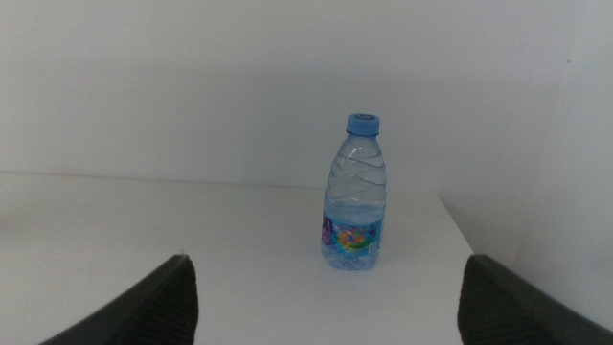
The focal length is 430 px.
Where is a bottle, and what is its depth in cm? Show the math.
Location: (354, 200)
Endpoints: (349, 270), (362, 114)
Apparent size = √((362 - 349)² + (270 - 114)²) = 157 px
Actual size ≈ 16.6 cm
Depth = focal length × actual size / apparent size = 430 × 16.6 / 157 = 45.5 cm
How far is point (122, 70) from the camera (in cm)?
59.3
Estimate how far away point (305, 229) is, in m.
0.561
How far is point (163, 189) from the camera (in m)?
0.634
